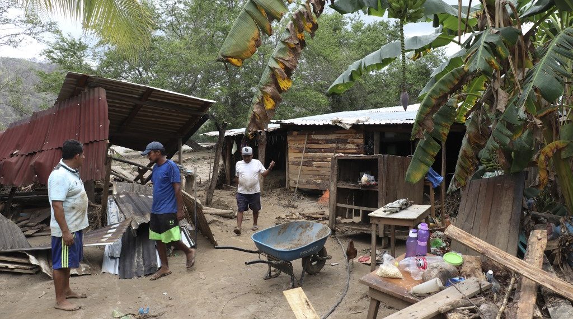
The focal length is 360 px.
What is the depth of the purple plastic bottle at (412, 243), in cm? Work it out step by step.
Endpoints: (412, 228), (410, 257)
Physical size ~ 35.1 cm
Size in pixels = sqrt((412 - 410)**2 + (257 - 228)**2) = 29 px
Depth = focal length * physical size / size in pixels = 360 * 35.1 / 29 = 435.7 cm
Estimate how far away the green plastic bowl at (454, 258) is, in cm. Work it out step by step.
Endpoints: (443, 254), (463, 262)
Physical size ~ 22.2 cm
Size in pixels = sqrt((463 - 443)**2 + (262 - 254)**2) = 22 px
Depth = focal length * physical size / size in pixels = 360 * 22.2 / 22 = 363.3 cm
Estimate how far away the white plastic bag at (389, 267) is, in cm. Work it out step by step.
Endpoints: (375, 273), (402, 273)
Physical size ~ 26.6 cm
Size in pixels = 402 - 375 = 27 px
Depth = focal length * physical size / size in pixels = 360 * 26.6 / 27 = 354.7 cm
